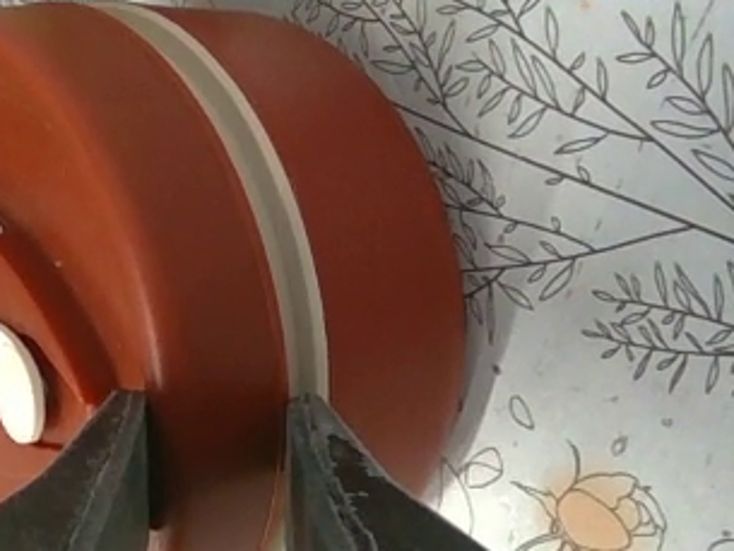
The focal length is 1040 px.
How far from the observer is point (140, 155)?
14.4 centimetres

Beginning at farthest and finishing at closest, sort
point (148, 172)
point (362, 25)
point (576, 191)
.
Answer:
point (362, 25)
point (576, 191)
point (148, 172)

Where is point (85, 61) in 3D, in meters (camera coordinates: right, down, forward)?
(-0.042, -0.032, 0.151)

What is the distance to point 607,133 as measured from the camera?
16.3cm

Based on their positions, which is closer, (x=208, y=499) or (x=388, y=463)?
(x=208, y=499)

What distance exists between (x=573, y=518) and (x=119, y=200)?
91mm

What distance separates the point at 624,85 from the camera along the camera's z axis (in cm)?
16.0

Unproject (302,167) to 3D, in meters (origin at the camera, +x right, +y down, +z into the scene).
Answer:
(-0.010, -0.016, 0.157)

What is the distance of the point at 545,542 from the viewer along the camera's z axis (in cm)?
18.1

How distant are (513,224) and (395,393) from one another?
35 millimetres

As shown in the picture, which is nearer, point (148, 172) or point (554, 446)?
point (148, 172)

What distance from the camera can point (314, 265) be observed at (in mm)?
153

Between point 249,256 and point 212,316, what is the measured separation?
0.01m

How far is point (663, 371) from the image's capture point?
16.2 cm

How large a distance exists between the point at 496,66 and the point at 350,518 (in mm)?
101

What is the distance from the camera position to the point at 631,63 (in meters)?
0.16

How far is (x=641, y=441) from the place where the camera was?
166 millimetres

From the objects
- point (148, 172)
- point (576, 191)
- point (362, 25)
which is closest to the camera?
point (148, 172)

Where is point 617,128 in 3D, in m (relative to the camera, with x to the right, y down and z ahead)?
(0.036, -0.022, 0.161)

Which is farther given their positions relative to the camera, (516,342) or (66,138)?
(516,342)

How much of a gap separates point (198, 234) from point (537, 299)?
0.06m

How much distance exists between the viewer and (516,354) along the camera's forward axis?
180mm

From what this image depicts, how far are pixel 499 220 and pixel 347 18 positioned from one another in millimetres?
50
